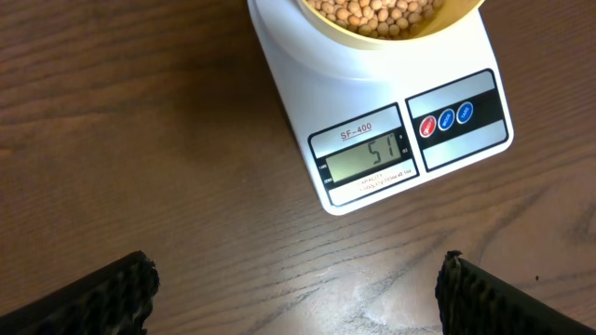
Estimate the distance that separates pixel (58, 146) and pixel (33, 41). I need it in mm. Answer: 77 millimeters.
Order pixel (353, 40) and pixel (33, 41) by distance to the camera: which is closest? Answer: Pixel (353, 40).
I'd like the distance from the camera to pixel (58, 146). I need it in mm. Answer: 219 millimeters.
